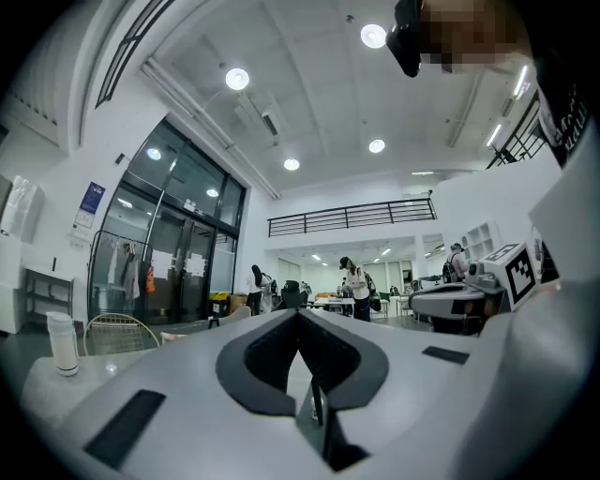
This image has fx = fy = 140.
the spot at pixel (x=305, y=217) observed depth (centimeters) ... 504.3
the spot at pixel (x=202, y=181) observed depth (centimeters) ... 326.8
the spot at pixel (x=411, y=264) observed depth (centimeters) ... 679.8
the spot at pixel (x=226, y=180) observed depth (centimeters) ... 405.4
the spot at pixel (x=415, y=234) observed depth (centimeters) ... 352.8
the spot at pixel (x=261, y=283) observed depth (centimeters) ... 342.5
